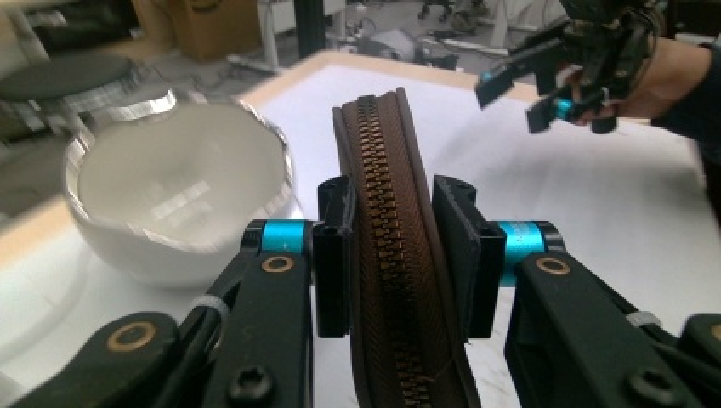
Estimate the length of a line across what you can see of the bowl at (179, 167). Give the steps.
Real span: about 13.4 cm
Opposite edges: (94, 249), (253, 111)
Span in pixels = sqrt((253 - 94)^2 + (249 - 111)^2) = 211 px
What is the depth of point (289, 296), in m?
0.065
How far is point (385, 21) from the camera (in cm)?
324.2
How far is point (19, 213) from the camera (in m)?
1.209
